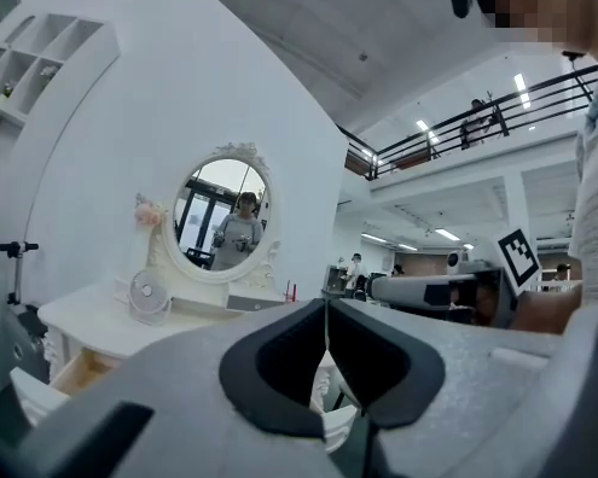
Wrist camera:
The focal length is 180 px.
From the camera, how far is point [189, 251]? In feet, please. Roughly is fine.
Answer:
3 feet
From the camera, how far is point [209, 146]? In feet, please. Roughly is fine.
Answer:
3 feet
From the camera, how far is point [372, 79]? In feet, please. Roughly is fine.
Answer:
11 feet
